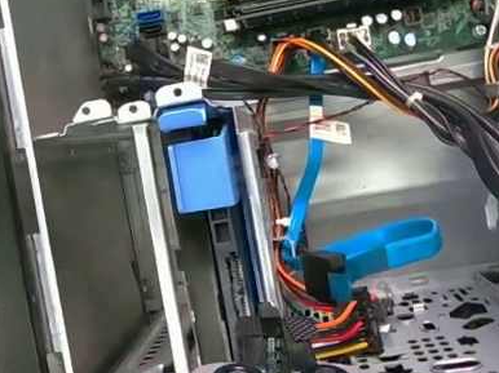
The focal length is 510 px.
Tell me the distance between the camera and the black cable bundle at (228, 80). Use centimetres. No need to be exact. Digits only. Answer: 27
